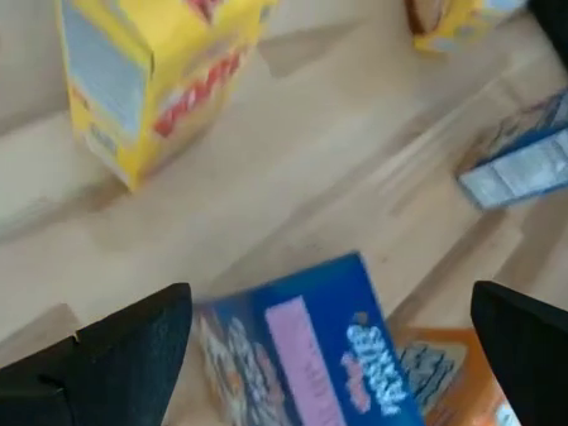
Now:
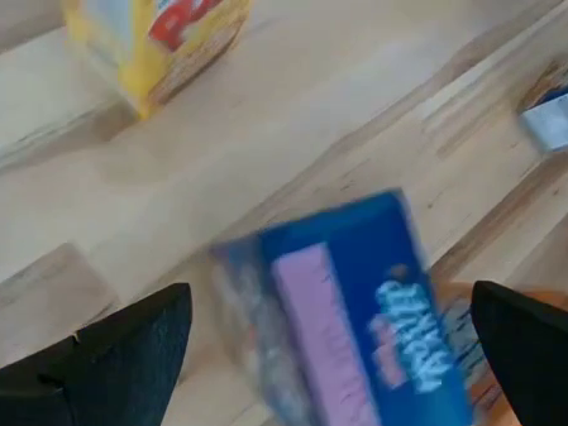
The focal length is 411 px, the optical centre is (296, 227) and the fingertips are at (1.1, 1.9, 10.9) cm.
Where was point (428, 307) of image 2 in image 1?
[385, 346]
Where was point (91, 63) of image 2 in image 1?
[87, 145]
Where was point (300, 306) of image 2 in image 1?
[284, 349]
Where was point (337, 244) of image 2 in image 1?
[311, 297]
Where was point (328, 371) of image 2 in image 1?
[308, 402]
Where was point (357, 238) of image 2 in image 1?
[327, 292]
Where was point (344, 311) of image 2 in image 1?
[319, 351]
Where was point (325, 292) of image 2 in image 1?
[304, 336]
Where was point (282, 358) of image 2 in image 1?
[267, 397]
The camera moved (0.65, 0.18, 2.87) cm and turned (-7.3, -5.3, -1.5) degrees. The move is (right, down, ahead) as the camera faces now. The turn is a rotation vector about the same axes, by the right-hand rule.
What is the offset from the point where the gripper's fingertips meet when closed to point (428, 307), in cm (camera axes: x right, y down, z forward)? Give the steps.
Match in image 1: (385, 346)
Lens distortion: small
With the camera's turn undone = (385, 346) rotated by (7.3, 5.3, 1.5) degrees = (420, 296)
Shift in y = 296 − 307 = -11 px
Pixels from centre = 296 − 227 = 69 px
Depth = (focal length × move down − pixels from centre × move ahead) / shift = (411 × 0.18 − 69 × 2.87) / (-11) = (73.98 − 198.03) / (-11) = -124.05 / (-11) = 11.3 cm
Right of the camera = (x − centre x) × depth / focal length = (428 − 296) × 11.3 / 411 = 3.6 cm
Down from the camera = (y − centre y) × depth / focal length = (307 − 227) × 11.3 / 411 = 2.2 cm
Offset = (right, down, depth) − fingertips = (3.6, 2.2, 11.3) − (1.1, 1.9, 10.9) = (2.5, 0.3, 0.4) cm
Is that point where the fingertips would close? maybe
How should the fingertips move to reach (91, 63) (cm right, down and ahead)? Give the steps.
Match in image 1: (87, 145)
Lens distortion: small
With the camera's turn undone = (87, 145) rotated by (7.3, 5.3, 1.5) degrees = (130, 88)
Shift in x = 130 − 91 = 39 px
Pixels from centre = 130 − 296 = -166 px
Depth = (focal length × move right − pixels from centre × move ahead) / shift = (411 × 0.65 − (-166) × 2.87) / 39 = (267.15 − (-476.42)) / 39 = 743.57 / 39 = 19.1 cm
Right of the camera ≈ -9.7 cm
Down from the camera ≈ -7.7 cm
Offset = (right, down, depth) − fingertips = (-9.7, -7.7, 19.1) − (1.1, 1.9, 10.9) = (-10.8, -9.6, 8.2) cm
Is that point where the fingertips would close? no
